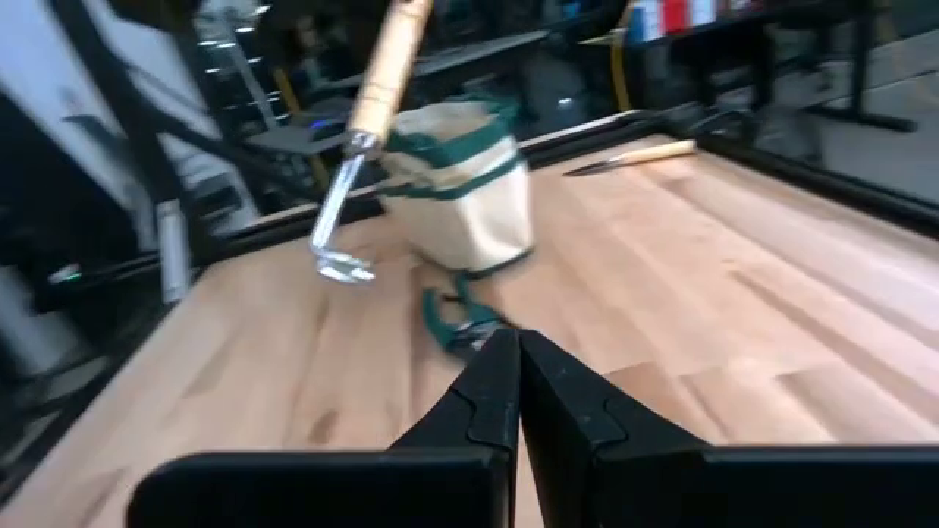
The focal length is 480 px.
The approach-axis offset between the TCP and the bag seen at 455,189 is 31.8 cm.
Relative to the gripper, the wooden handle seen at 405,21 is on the left.
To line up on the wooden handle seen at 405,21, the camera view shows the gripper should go up.
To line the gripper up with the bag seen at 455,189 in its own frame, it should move 3.2 cm to the left and 3.1 cm down.
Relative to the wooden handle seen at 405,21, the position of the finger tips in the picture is lower.
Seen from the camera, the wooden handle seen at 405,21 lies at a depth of 22.6 cm.
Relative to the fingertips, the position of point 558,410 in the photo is lower.
